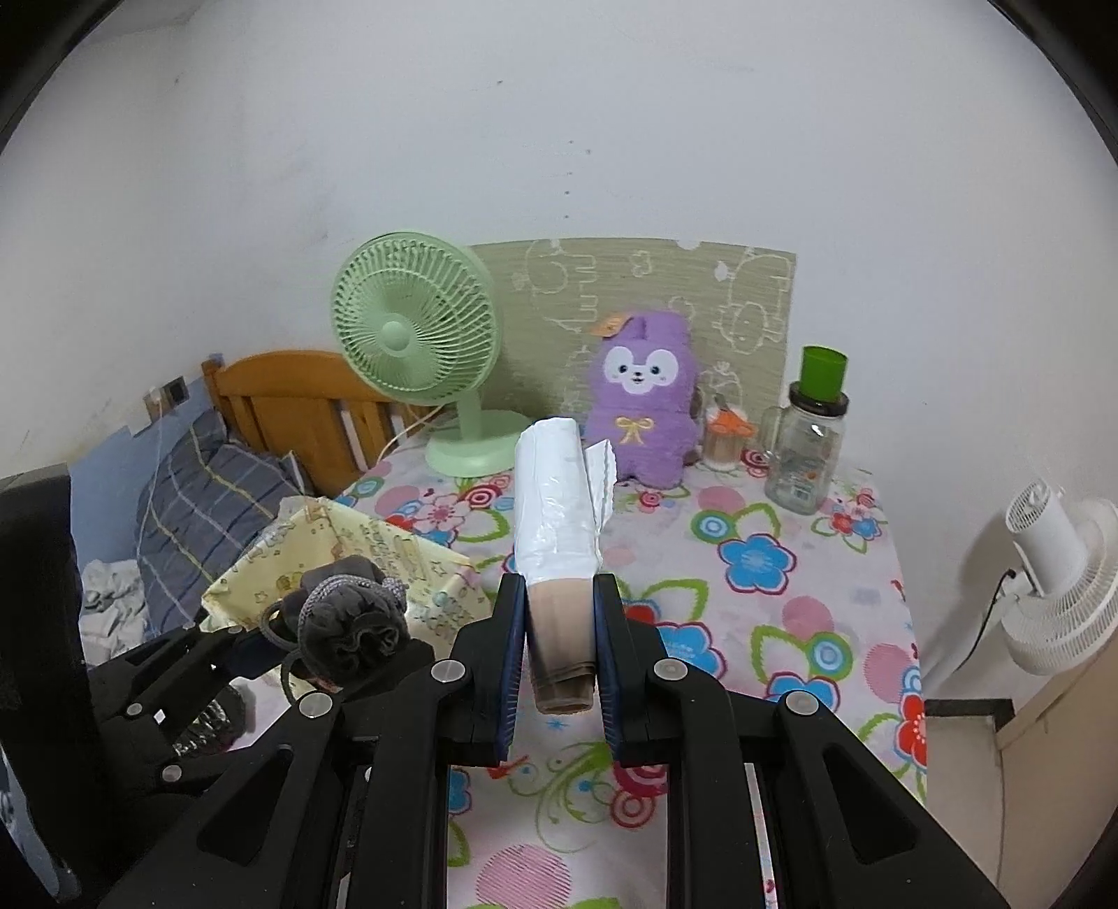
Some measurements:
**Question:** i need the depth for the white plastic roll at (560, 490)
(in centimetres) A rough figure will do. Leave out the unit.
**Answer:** 14

